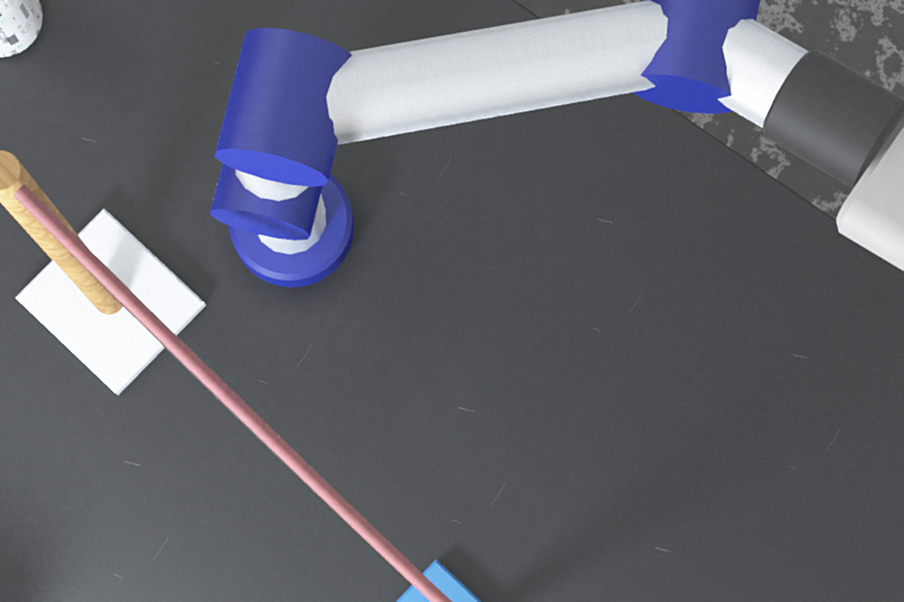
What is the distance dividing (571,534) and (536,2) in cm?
93.5

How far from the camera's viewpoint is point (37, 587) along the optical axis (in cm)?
166.9

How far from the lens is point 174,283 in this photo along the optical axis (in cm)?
169.8

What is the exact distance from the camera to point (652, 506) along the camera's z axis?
167.7 centimetres

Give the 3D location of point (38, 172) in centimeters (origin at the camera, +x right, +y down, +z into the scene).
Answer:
(-32.6, -10.1, 173.1)

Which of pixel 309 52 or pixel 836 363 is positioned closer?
pixel 309 52

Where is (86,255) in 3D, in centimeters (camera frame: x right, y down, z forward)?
(-22.5, -2.8, 135.2)

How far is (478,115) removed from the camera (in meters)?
1.38

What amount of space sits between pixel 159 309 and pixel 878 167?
1.980 feet

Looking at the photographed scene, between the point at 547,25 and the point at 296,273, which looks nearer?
the point at 547,25

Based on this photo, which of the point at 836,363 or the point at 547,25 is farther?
the point at 836,363

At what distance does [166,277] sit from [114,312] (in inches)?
1.89

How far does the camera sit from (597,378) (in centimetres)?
169.6

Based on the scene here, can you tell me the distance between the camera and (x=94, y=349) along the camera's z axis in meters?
1.69

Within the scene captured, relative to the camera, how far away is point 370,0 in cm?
175.6

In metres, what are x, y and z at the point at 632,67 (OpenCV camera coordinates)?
(0.113, -0.146, 1.377)

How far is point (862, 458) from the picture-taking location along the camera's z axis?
168.2cm

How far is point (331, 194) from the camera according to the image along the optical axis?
1.69 m

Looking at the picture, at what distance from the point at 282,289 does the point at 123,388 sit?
14.4cm

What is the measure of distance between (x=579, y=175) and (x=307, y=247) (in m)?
0.22

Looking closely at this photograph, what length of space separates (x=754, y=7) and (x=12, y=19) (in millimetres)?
600
